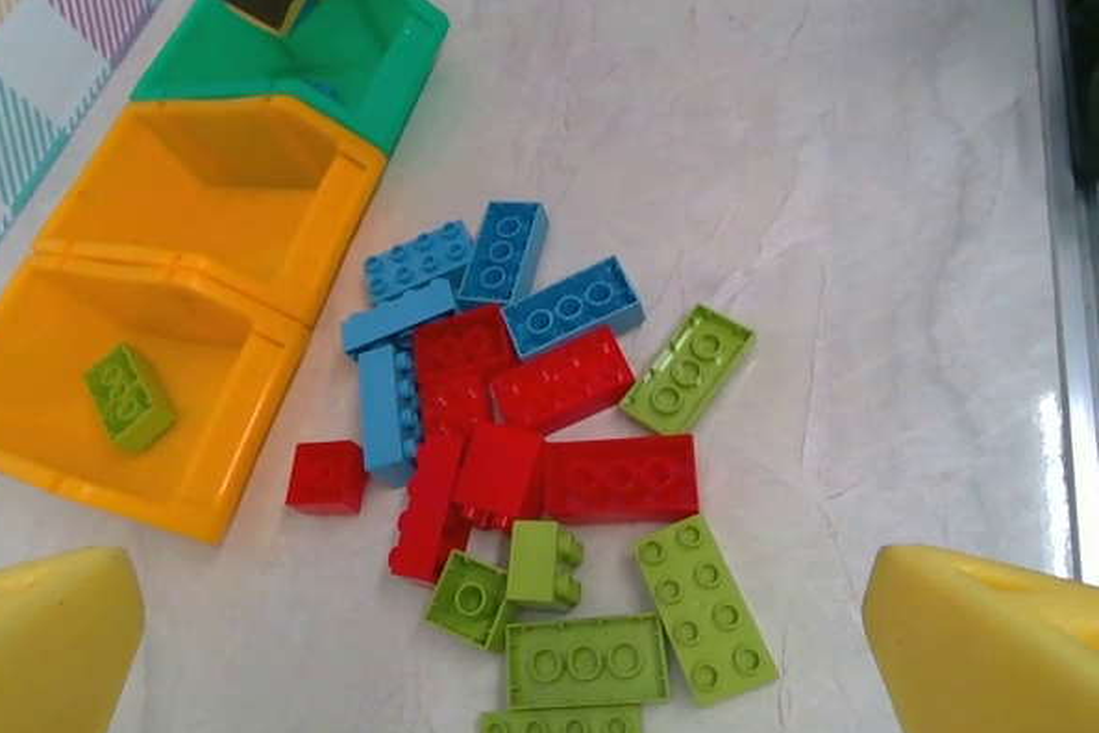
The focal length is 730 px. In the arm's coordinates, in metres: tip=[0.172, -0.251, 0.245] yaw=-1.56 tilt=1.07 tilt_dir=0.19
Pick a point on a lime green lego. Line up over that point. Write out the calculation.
Lime green lego: at (718, 646)
Going straight down, the gripper lands at: (692, 717)
Gap right in the image ≈ 0.014 m
Gap up in the image ≈ 0.021 m
Image right, in the arm's axes = (cos(yaw), sin(yaw)) = (cos(-1.56), sin(-1.56)) = (0.011, -1.000)
Image up, in the arm's axes = (-sin(yaw), cos(yaw)) = (1.000, 0.011)
Move = gap right × image right + gap up × image up = 0.014 × (0.011, -1.000) + 0.021 × (1.000, 0.011) = (0.021, -0.014) m
Target = tip + move = (0.172, -0.251) + (0.021, -0.014) = (0.193, -0.265) m
Length of the move = √(0.021² + (-0.014)²) = 0.025 m
Lined up already (within 0.02 m)? 0.025 ≥ 0.02, so no
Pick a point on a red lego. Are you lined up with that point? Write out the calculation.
Red lego: at (611, 480)
Going straight down, the gripper lands at: (692, 717)
Gap right in the image ≈ -0.019 m
Gap up in the image ≈ 0.088 m
Image right, in the arm's axes = (cos(yaw), sin(yaw)) = (cos(-1.56), sin(-1.56)) = (0.011, -1.000)
Image up, in the arm's axes = (-sin(yaw), cos(yaw)) = (1.000, 0.011)
Move = gap right × image right + gap up × image up = -0.019 × (0.011, -1.000) + 0.088 × (1.000, 0.011) = (0.088, 0.020) m
Target = tip + move = (0.172, -0.251) + (0.088, 0.020) = (0.260, -0.231) m
Length of the move = √(0.088² + 0.020²) = 0.090 m
Lined up (within 0.02 m)? 0.090 ≥ 0.02, so no
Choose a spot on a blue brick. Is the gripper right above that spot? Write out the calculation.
Blue brick: at (594, 298)
Going straight down, the gripper lands at: (692, 717)
Gap right in the image ≈ -0.018 m
Gap up in the image ≈ 0.182 m
Image right, in the arm's axes = (cos(yaw), sin(yaw)) = (cos(-1.56), sin(-1.56)) = (0.011, -1.000)
Image up, in the arm's axes = (-sin(yaw), cos(yaw)) = (1.000, 0.011)
Move = gap right × image right + gap up × image up = -0.018 × (0.011, -1.000) + 0.182 × (1.000, 0.011) = (0.182, 0.020) m
Target = tip + move = (0.172, -0.251) + (0.182, 0.020) = (0.354, -0.231) m
Length of the move = √(0.182² + 0.020²) = 0.183 m
Lined up (within 0.02 m)? 0.183 ≥ 0.02, so no
